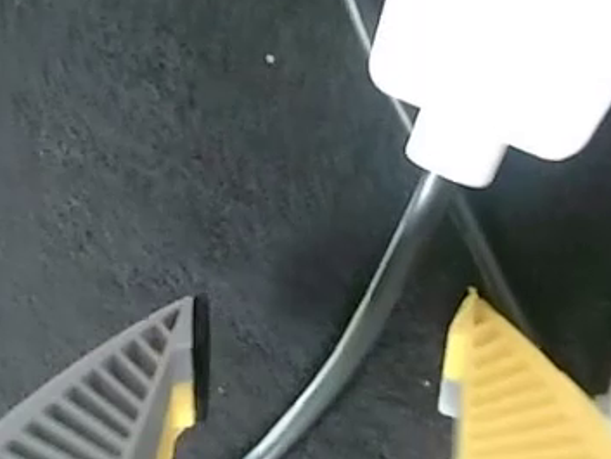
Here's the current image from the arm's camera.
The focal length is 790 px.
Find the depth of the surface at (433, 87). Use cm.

10.4 centimetres

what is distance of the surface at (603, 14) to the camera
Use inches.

3.8 inches

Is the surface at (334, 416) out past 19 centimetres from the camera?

no

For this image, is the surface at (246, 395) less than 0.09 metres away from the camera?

no

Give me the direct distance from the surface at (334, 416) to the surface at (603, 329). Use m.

0.049 metres

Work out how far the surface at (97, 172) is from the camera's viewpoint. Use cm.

14.5 centimetres

